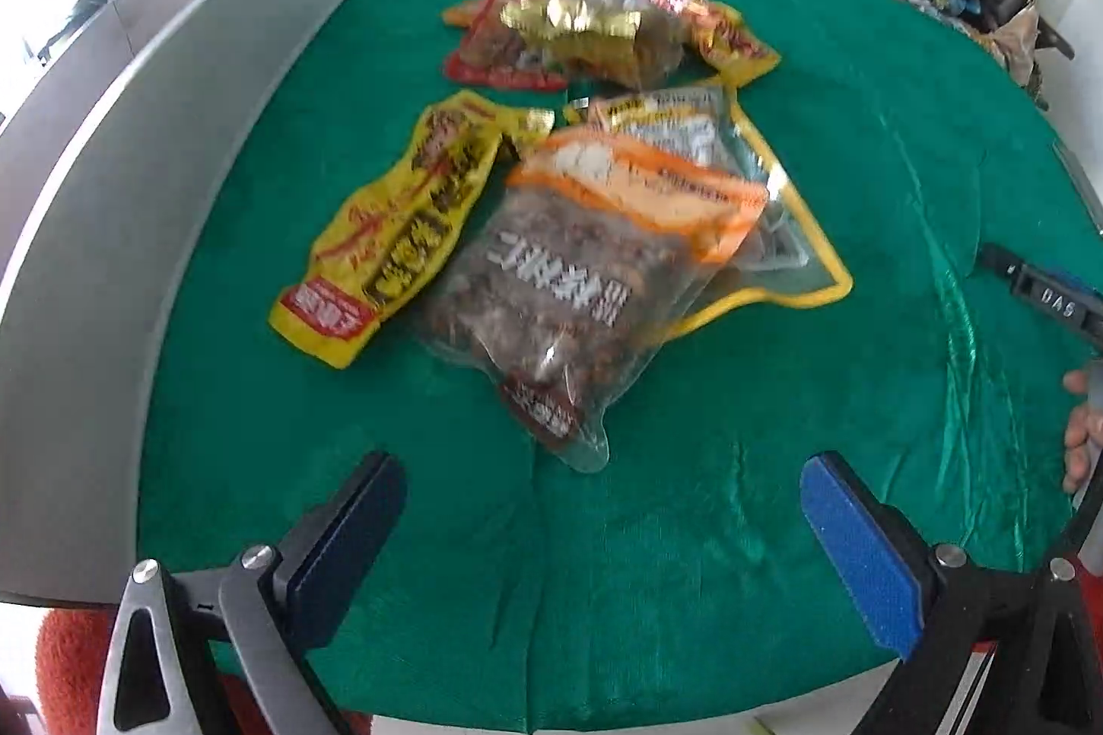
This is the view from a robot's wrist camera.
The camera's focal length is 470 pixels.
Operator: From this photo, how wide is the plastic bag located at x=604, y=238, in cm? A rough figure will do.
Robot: 8 cm wide.
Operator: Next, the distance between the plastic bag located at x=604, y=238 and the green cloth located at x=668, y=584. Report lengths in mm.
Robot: Looks like 126 mm.
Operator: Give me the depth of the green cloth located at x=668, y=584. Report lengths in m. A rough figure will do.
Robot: I'd say 0.15 m.
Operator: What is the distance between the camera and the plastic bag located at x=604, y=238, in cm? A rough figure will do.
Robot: About 17 cm from the camera.
